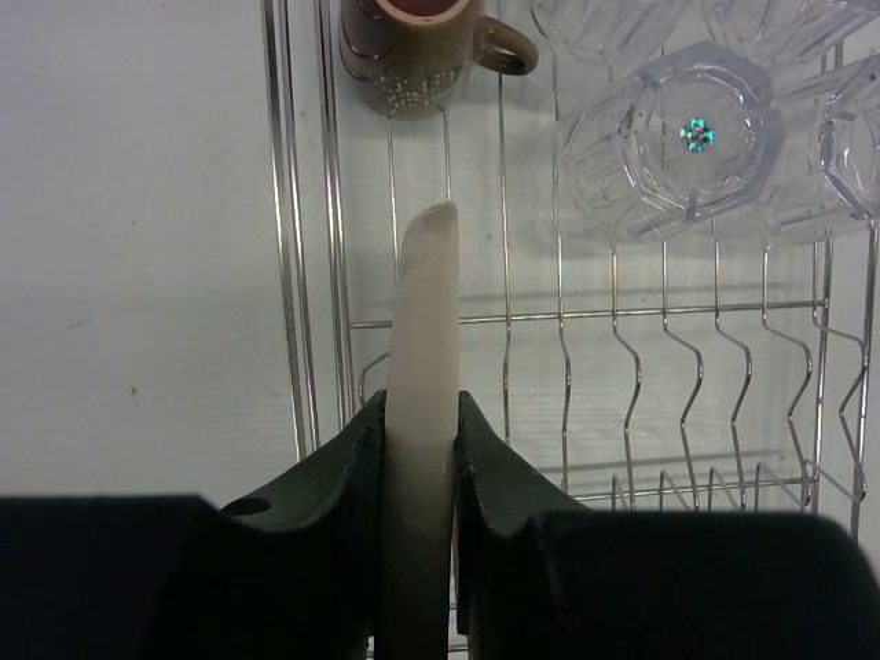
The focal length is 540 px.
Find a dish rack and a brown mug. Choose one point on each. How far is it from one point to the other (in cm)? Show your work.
Dish rack: at (685, 371), depth ≈ 33.5 cm
Brown mug: at (410, 51), depth ≈ 20.7 cm
Difference across the image ≈ 21.1 cm
Depth difference = 33.5 - 20.7 = 12.8 cm
Distance = √(difference across the image² + depth difference²) = √(21.1² + 12.8²) = 24.7 cm
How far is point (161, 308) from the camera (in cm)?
29.9
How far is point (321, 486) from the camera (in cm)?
8.1
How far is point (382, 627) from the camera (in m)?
0.101
